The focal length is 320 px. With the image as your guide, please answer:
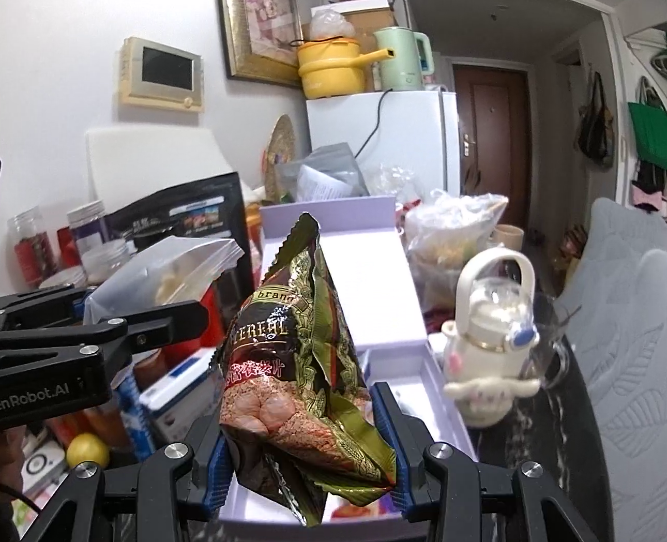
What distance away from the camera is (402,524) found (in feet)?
0.628

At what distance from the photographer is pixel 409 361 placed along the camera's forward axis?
0.392 m

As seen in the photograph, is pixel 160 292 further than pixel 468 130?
No

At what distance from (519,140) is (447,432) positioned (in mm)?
3845

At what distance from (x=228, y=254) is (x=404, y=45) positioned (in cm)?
106.5

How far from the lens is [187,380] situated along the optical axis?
0.317m

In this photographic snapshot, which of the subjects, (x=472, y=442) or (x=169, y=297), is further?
(x=472, y=442)

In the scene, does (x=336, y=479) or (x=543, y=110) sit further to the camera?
(x=543, y=110)

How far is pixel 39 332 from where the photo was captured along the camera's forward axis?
0.079 meters

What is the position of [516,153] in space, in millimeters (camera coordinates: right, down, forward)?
(2151, -1417, 3127)

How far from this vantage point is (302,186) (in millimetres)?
653

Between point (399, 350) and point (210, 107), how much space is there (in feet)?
2.308

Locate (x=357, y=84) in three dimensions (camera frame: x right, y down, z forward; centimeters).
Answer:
(9.1, -63.1, 94.0)

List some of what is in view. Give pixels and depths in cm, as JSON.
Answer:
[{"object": "open lavender box", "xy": [420, 365], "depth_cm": 39.5}, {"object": "lemon", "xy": [87, 449], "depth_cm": 24.1}, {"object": "white character bottle", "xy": [491, 340], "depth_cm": 26.5}]

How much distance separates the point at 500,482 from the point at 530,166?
4005mm

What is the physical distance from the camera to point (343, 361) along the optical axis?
10.5cm

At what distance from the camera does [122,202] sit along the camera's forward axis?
18.04 inches

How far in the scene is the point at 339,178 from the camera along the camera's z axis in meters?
0.630
